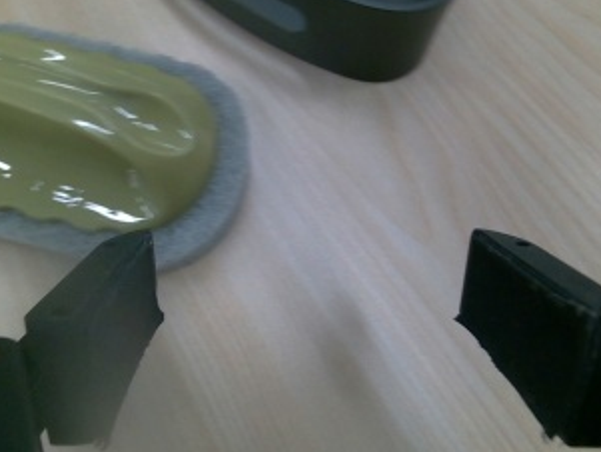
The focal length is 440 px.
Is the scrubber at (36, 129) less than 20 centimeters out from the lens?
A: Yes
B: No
A

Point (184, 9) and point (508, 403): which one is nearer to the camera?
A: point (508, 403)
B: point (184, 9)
A

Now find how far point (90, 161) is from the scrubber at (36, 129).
1.8 centimeters

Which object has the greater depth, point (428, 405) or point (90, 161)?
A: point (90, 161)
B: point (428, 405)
B

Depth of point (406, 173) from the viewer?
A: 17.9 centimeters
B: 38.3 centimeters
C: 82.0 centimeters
A

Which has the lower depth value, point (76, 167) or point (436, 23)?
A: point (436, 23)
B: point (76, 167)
B

